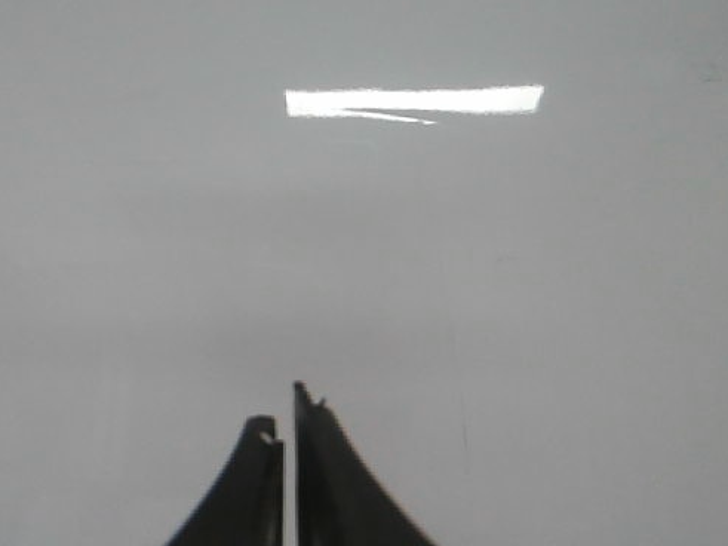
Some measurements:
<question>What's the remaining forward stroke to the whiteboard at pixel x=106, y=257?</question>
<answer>About 27.1 centimetres.</answer>
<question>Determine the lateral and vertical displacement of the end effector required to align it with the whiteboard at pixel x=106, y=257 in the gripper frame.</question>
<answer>Shift 9.8 centimetres to the left and 6.2 centimetres down.</answer>
